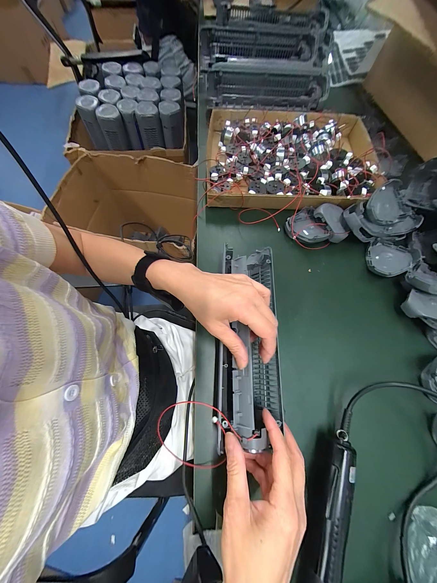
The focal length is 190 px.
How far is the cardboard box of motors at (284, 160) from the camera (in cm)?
43.3
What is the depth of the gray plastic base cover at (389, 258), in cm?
36.8
